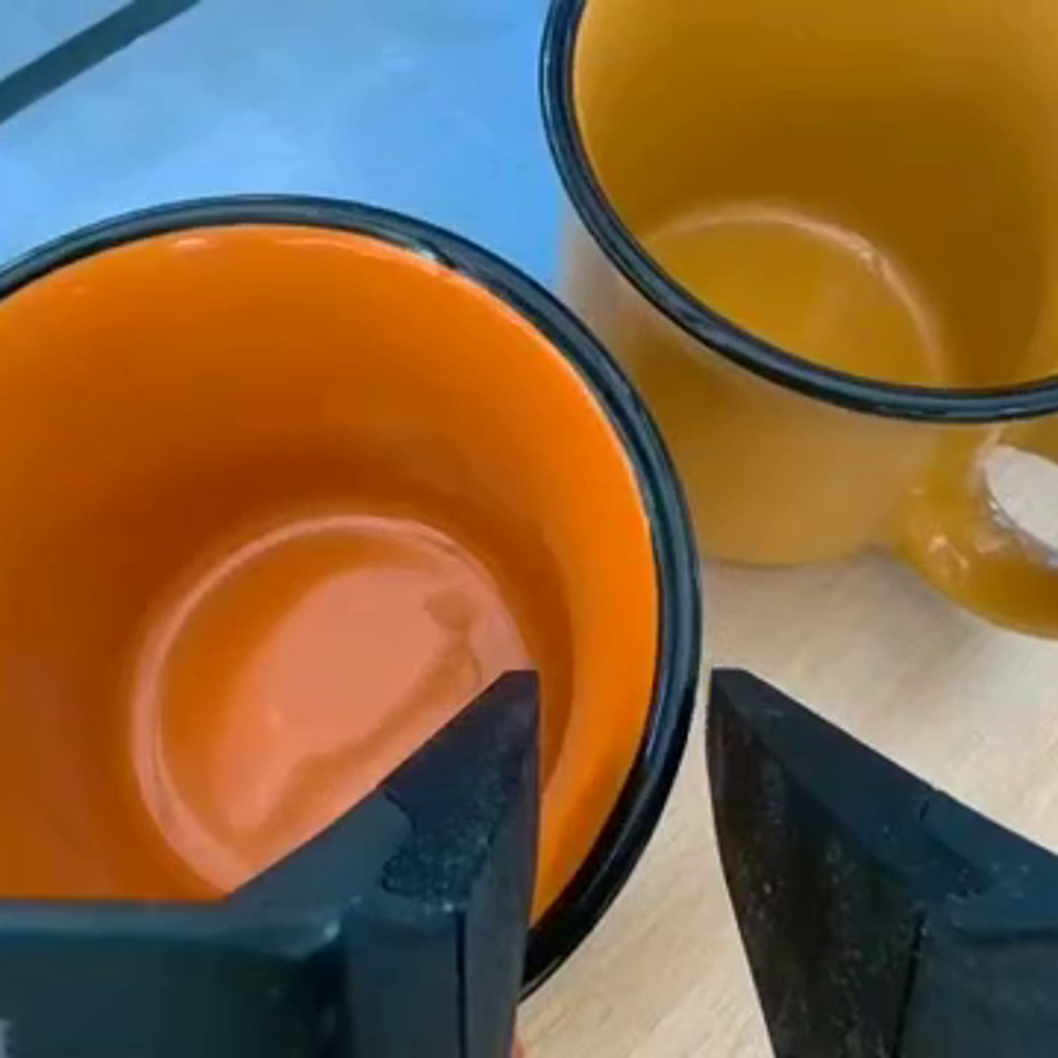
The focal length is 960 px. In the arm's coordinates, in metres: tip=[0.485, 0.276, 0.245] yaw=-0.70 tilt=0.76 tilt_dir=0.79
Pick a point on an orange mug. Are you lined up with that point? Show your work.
Orange mug: at (233, 621)
Spot straight below the gripper: (619, 704)
Offset right in the image ≈ -0.057 m
Offset up in the image ≈ 0.024 m
Image right, in the arm's axes = (cos(yaw), sin(yaw)) = (cos(-0.70), sin(-0.70)) = (0.765, -0.644)
Image up, in the arm's axes = (-sin(yaw), cos(yaw)) = (0.644, 0.765)
Move = offset right · image right + offset up · image up = -0.057 · (0.765, -0.644) + 0.024 · (0.644, 0.765) = (-0.028, 0.055) m
Goal = tip + move = (0.485, 0.276) + (-0.028, 0.055) = (0.457, 0.331) m
Distance to move = √((-0.028)² + 0.055²) = 0.062 m
Lined up (within 0.02 m)? 0.062 ≥ 0.02, so no
